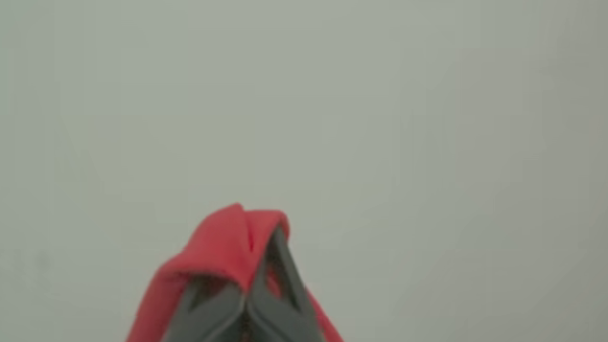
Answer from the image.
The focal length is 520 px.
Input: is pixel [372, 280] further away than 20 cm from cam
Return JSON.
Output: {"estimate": true}
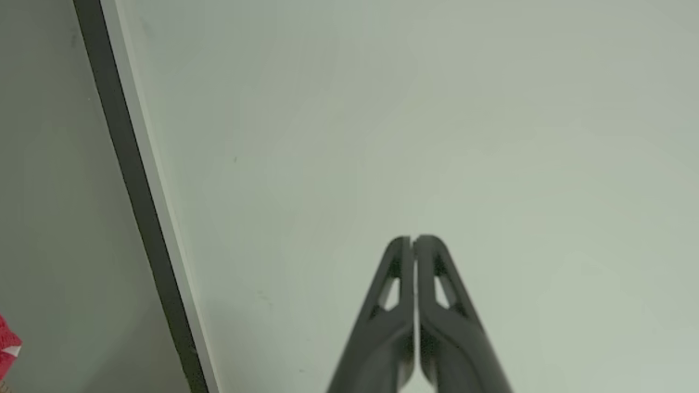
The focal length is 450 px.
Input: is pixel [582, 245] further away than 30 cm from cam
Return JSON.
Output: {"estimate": true}
